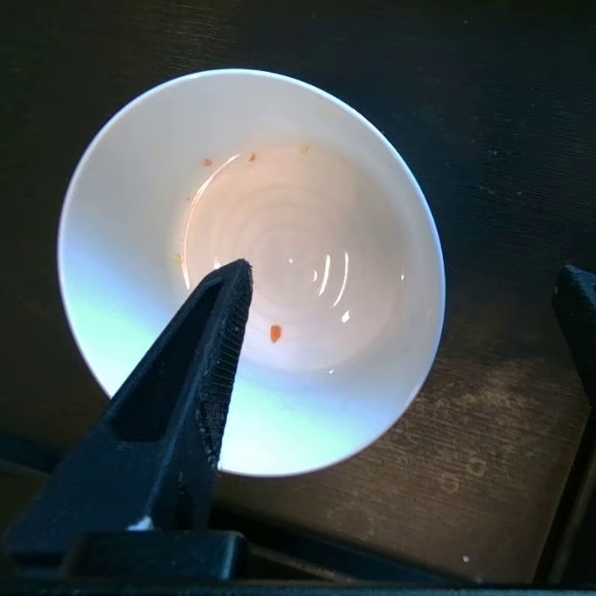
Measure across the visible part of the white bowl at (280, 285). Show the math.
Real size ≈ 13.0 cm
Endpoints: (83, 154), (423, 380)
Size in the image = √((423 − 83)² + (380 − 154)²) = 408 px
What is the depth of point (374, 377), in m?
0.188
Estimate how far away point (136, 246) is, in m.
0.191
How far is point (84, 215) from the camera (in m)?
0.177
